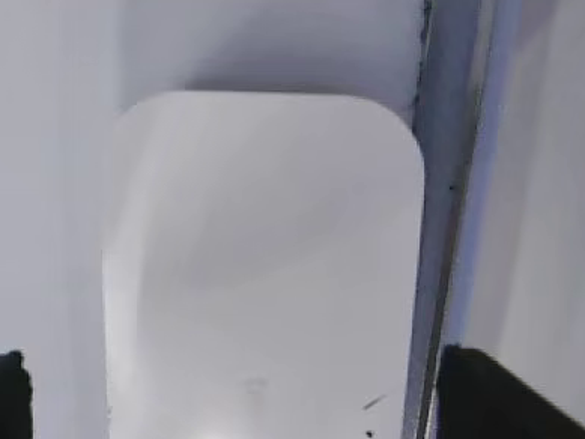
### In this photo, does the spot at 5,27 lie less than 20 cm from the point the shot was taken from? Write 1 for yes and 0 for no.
1

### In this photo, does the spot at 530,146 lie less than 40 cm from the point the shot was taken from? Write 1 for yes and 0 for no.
1

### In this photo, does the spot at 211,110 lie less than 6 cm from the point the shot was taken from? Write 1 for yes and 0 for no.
0

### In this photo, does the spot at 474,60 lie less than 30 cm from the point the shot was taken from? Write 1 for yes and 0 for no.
1

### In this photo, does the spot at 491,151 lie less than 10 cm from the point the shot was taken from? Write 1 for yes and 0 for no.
0

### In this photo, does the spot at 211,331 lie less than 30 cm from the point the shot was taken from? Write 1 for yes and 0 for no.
1

